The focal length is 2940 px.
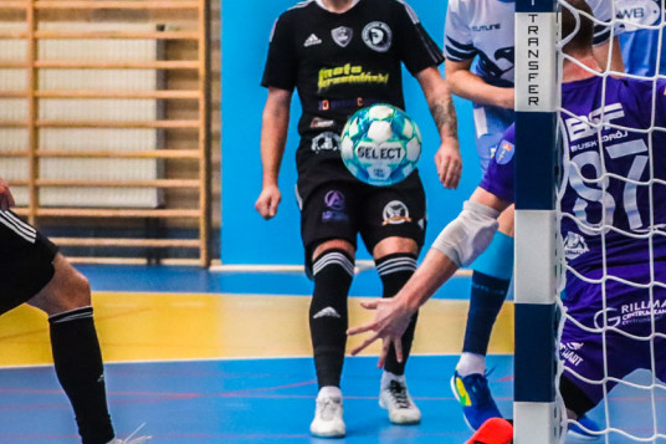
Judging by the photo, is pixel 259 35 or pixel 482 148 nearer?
pixel 482 148

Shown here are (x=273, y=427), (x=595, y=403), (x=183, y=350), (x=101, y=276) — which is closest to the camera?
(x=595, y=403)

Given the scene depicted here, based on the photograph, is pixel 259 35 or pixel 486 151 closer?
pixel 486 151

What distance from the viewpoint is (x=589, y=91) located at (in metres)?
7.11

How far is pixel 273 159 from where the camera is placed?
10735 mm

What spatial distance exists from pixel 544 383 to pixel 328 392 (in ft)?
14.0

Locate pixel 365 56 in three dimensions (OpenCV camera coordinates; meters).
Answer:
(0.12, -0.60, 10.75)

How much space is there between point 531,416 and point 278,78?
17.9 feet

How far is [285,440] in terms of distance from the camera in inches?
379

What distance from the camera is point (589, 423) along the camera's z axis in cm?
983

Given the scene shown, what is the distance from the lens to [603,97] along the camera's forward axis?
643 centimetres

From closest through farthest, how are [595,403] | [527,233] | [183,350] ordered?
[527,233], [595,403], [183,350]

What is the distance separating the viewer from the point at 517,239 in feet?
18.6

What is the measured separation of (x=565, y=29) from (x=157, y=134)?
13.6m

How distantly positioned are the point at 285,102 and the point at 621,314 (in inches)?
156

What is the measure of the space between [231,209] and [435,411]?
8.60 m

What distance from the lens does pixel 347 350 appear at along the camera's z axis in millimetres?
13397

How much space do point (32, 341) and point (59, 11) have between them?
22.9 ft

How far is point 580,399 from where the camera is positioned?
23.4ft

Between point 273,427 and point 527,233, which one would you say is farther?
point 273,427

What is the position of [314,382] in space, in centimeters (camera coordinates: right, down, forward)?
(-7, 64, 1184)

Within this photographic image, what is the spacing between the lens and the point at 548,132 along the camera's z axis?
18.6 ft

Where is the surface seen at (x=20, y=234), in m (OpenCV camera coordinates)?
(-0.80, 0.03, 7.52)
